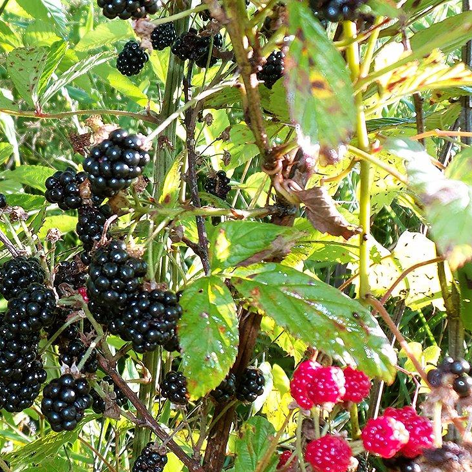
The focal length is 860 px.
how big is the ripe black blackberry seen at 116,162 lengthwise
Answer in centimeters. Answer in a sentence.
The length of the ripe black blackberry seen at 116,162 is about 2.4 centimeters.
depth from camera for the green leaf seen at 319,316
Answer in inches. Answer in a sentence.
The depth of the green leaf seen at 319,316 is 10.6 inches.
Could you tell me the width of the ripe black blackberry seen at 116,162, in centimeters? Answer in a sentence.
The estimated width of the ripe black blackberry seen at 116,162 is 1.7 centimeters.
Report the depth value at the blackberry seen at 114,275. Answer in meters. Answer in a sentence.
From the lens, the blackberry seen at 114,275 is about 0.277 meters away.
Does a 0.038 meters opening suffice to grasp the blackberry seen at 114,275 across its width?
Yes.
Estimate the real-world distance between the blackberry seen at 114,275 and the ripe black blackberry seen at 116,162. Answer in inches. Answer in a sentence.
The distance separating the blackberry seen at 114,275 and the ripe black blackberry seen at 116,162 is roughly 1.4 inches.
